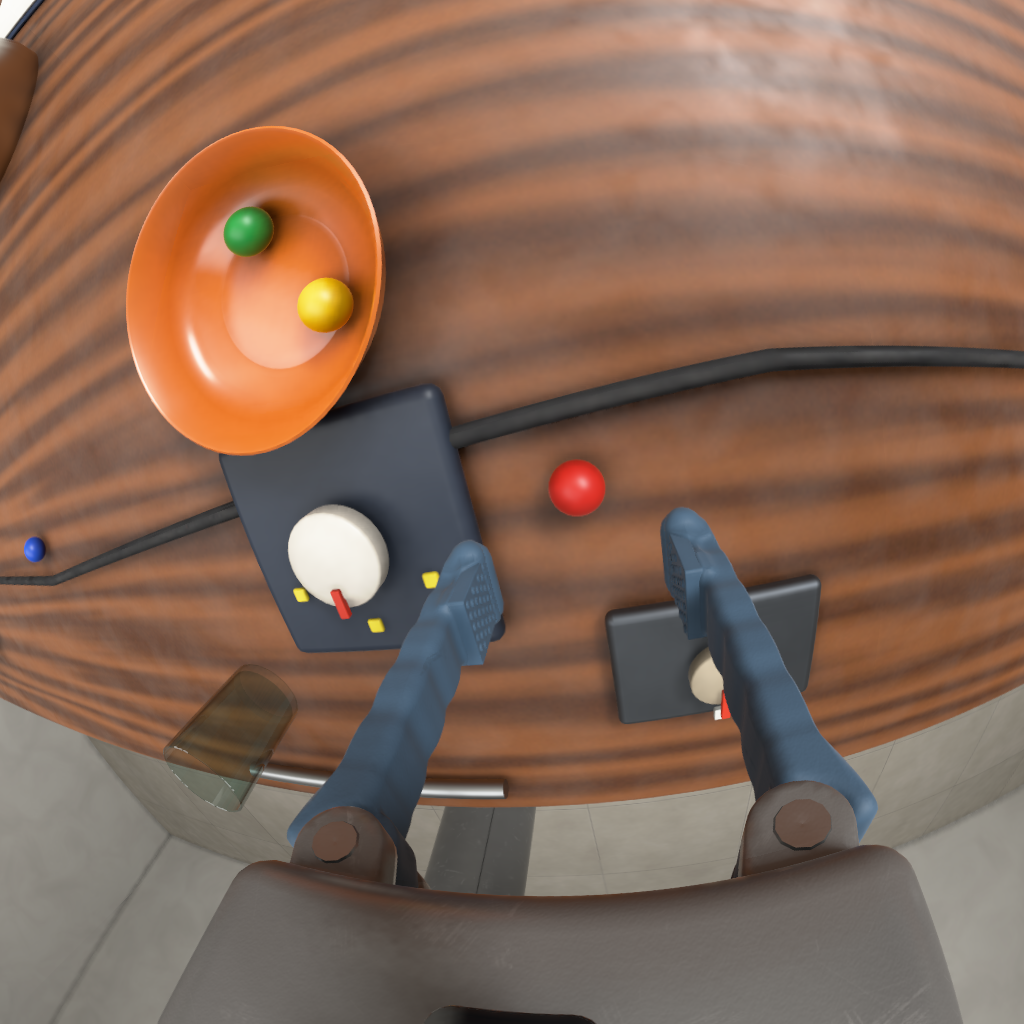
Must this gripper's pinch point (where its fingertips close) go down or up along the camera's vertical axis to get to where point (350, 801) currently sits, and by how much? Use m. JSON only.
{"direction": "down", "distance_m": 0.036}

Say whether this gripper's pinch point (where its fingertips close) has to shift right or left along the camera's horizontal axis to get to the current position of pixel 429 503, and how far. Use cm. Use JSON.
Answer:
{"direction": "left", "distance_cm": 6.9}

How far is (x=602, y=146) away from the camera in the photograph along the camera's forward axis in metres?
0.188

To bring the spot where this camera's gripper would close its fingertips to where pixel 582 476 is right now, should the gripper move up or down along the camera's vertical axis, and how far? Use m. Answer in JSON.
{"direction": "up", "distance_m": 0.037}

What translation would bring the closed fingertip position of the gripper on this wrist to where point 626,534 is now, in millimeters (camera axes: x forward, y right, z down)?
(90, 40, -7)

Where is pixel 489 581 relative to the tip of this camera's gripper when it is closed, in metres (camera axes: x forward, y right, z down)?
(-0.002, -0.033, 0.005)

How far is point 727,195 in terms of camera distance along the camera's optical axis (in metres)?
0.188

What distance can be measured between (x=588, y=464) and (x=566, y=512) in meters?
0.027

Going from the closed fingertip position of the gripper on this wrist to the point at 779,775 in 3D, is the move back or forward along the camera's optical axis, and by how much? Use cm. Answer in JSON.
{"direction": "back", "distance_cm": 11.0}

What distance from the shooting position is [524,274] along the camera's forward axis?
0.220 metres

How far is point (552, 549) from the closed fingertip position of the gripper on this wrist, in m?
0.100

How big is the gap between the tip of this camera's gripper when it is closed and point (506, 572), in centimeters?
11.4

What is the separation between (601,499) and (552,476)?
2.7 cm

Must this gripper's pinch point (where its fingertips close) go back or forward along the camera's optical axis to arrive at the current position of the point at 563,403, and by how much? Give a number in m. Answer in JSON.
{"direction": "forward", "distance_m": 0.055}

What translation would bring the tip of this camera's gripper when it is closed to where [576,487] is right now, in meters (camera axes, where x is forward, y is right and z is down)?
(0.055, 0.006, -0.032)

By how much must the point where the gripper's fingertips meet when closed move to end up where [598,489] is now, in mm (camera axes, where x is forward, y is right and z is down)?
(58, 18, -31)

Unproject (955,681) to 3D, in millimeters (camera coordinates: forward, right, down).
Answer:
(272, 393, 150)

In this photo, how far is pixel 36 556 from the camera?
342mm

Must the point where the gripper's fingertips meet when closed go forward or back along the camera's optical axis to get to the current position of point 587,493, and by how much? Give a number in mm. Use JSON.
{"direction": "forward", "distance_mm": 55}

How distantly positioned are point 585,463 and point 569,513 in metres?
0.026
